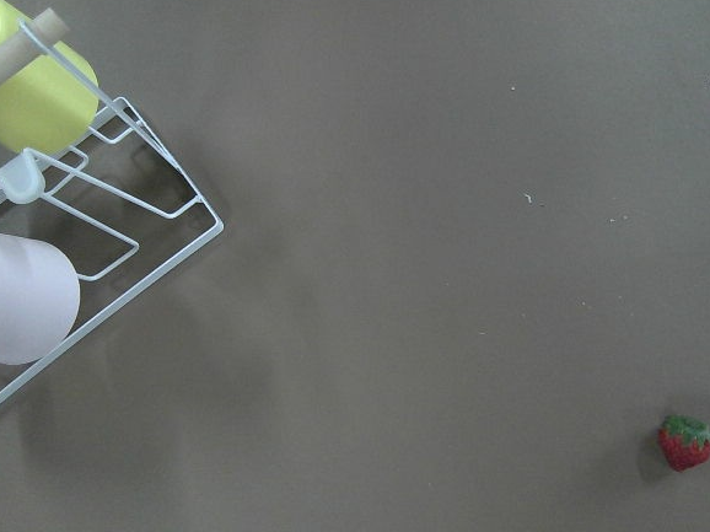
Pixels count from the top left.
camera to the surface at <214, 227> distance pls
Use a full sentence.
From the viewpoint of this photo, the surface at <214, 227> is 41.7cm away.
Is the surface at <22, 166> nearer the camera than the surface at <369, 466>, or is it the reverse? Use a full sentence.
Of the surface at <22, 166> and the surface at <369, 466>, nearest the camera position is the surface at <22, 166>.
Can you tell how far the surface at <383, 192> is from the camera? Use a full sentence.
The camera's distance to the surface at <383, 192> comes out to 42.5cm.
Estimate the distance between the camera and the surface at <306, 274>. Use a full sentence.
The range from the camera to the surface at <306, 274> is 41.7cm.
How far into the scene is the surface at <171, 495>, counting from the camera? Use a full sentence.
In camera coordinates, the surface at <171, 495> has a depth of 39.3cm.
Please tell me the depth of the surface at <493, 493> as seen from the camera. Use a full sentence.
The surface at <493, 493> is at a depth of 37.8cm.
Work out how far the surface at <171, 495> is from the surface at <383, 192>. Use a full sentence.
The distance of the surface at <171, 495> from the surface at <383, 192> is about 26.2cm.
